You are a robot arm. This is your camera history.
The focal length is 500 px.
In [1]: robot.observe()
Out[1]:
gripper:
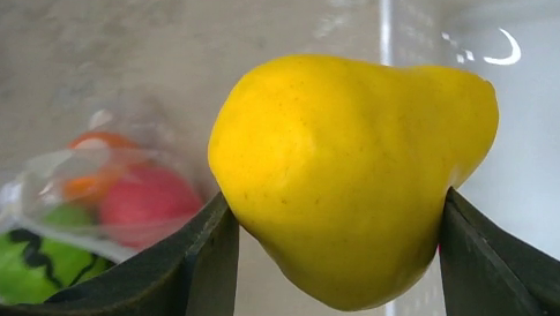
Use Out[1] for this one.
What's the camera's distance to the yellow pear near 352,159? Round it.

11 cm

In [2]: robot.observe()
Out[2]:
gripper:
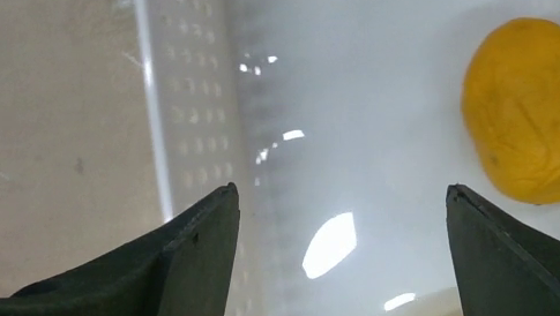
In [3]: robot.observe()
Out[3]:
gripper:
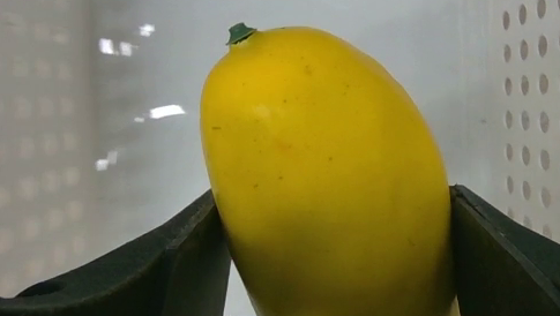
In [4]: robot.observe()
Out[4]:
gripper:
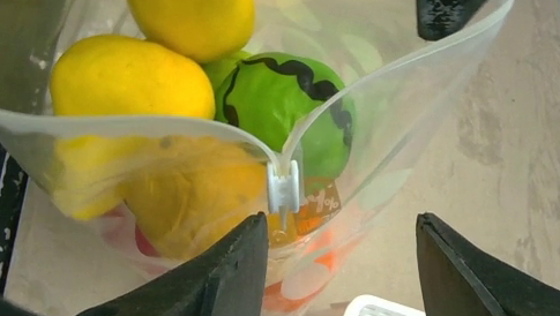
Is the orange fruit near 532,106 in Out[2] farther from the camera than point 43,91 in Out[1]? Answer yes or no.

No

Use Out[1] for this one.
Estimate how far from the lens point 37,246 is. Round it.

38 cm

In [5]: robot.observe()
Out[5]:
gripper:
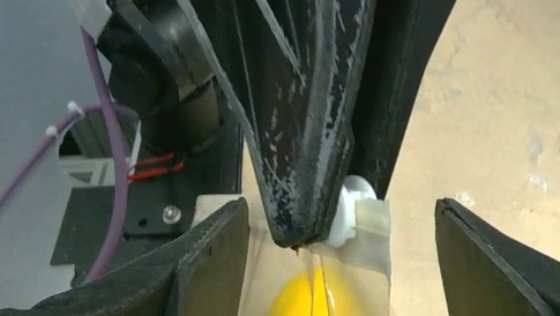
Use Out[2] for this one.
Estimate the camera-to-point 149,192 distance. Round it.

32 cm

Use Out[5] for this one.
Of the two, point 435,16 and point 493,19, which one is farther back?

Point 493,19

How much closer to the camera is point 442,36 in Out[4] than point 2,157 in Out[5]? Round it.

28 cm

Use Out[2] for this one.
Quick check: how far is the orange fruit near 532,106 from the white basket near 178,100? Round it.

16 cm

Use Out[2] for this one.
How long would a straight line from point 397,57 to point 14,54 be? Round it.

24 cm

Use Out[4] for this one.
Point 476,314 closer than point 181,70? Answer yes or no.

Yes

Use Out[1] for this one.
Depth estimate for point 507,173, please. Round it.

31 cm

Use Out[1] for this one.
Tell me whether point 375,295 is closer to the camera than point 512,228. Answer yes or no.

Yes

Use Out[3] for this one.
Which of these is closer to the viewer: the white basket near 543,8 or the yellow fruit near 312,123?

The yellow fruit

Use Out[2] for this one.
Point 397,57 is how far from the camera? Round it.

27 cm

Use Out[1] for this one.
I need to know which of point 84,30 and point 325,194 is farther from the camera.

Point 84,30

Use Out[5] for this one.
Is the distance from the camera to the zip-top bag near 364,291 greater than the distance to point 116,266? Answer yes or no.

No

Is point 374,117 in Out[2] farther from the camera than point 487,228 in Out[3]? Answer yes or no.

Yes

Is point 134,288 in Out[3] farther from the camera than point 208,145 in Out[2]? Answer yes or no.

No

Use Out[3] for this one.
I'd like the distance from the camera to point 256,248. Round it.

12 cm

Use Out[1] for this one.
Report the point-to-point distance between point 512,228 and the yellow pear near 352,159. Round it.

24 cm

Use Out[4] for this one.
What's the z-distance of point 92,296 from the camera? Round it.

33 cm

